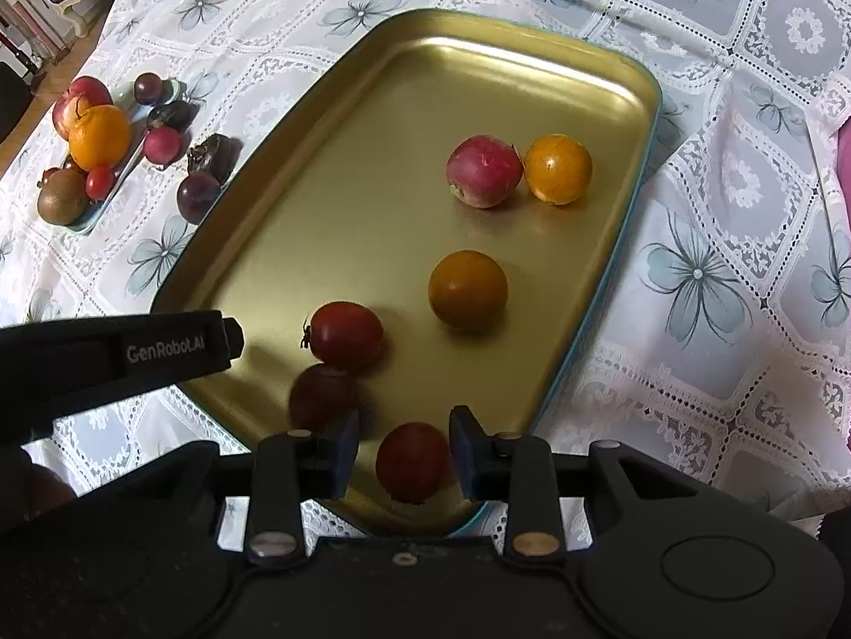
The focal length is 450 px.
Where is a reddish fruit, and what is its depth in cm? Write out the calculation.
Position in the image: (344, 336)
Edges: (311, 318), (381, 353)
Size in the image = √((381 − 311)² + (353 − 318)²) = 78 px
Actual size ≈ 3.8 cm
Distance from the camera = focal length × actual size / size in the image = 450 × 3.8 / 78 = 21.9 cm
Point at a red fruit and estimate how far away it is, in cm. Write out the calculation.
Position in the image: (484, 168)
Edges: (458, 146), (508, 195)
Size in the image = √((508 − 458)² + (195 − 146)²) = 70 px
Actual size ≈ 3.7 cm
Distance from the camera = focal length × actual size / size in the image = 450 × 3.7 / 70 = 23.8 cm
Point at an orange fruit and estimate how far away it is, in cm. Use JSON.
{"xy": [557, 166], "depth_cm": 21.1}
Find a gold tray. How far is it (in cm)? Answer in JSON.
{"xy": [344, 206], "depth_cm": 26.4}
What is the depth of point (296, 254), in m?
0.258
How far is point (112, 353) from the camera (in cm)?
7.9
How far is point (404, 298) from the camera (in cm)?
23.7
